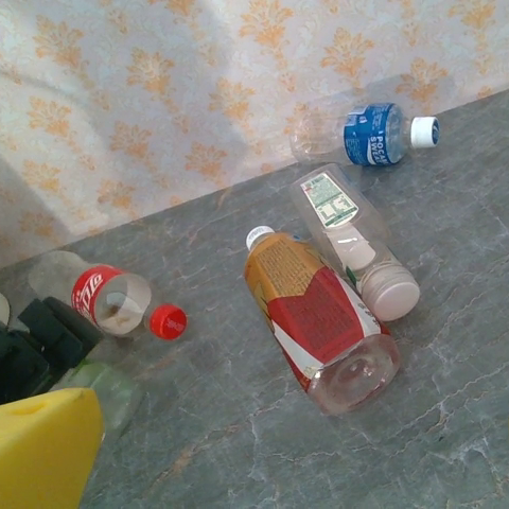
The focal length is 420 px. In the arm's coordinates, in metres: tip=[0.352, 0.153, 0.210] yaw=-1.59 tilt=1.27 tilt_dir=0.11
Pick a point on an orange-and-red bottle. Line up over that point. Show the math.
Orange-and-red bottle: at (316, 317)
Going straight down, the gripper lands: below the image
Error right in the image ≈ -0.042 m
Error up in the image ≈ 0.122 m
Image right, in the arm's axes = (cos(yaw), sin(yaw)) = (cos(-1.59), sin(-1.59)) = (-0.019, -1.000)
Image up, in the arm's axes = (-sin(yaw), cos(yaw)) = (1.000, -0.019)
Move = error right × image right + error up × image up = -0.042 × (-0.019, -1.000) + 0.122 × (1.000, -0.019) = (0.123, 0.040) m
Goal = tip + move = (0.352, 0.153) + (0.123, 0.040) = (0.475, 0.193) m
Length of the move = √(0.123² + 0.040²) = 0.129 m
Lined up before the move (within 0.02 m)? 0.129 ≥ 0.02, so no
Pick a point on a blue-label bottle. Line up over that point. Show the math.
Blue-label bottle: at (369, 136)
Going straight down, the gripper lands: below the image
Error right in the image ≈ 0.016 m
Error up in the image ≈ 0.338 m
Image right, in the arm's axes = (cos(yaw), sin(yaw)) = (cos(-1.59), sin(-1.59)) = (-0.019, -1.000)
Image up, in the arm's axes = (-sin(yaw), cos(yaw)) = (1.000, -0.019)
Move = error right × image right + error up × image up = 0.016 × (-0.019, -1.000) + 0.338 × (1.000, -0.019) = (0.338, -0.022) m
Goal = tip + move = (0.352, 0.153) + (0.338, -0.022) = (0.690, 0.131) m
Length of the move = √(0.338² + (-0.022)²) = 0.339 m
Lined up before the move (within 0.02 m)? 0.339 ≥ 0.02, so no
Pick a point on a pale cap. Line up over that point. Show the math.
Pale cap: at (393, 294)
Going straight down, the gripper lands: below the image
Error right in the image ≈ 0.006 m
Error up in the image ≈ 0.146 m
Image right, in the arm's axes = (cos(yaw), sin(yaw)) = (cos(-1.59), sin(-1.59)) = (-0.019, -1.000)
Image up, in the arm's axes = (-sin(yaw), cos(yaw)) = (1.000, -0.019)
Move = error right × image right + error up × image up = 0.006 × (-0.019, -1.000) + 0.146 × (1.000, -0.019) = (0.146, -0.009) m
Goal = tip + move = (0.352, 0.153) + (0.146, -0.009) = (0.498, 0.144) m
Length of the move = √(0.146² + (-0.009)²) = 0.146 m
Lined up before the move (within 0.02 m)? 0.146 ≥ 0.02, so no
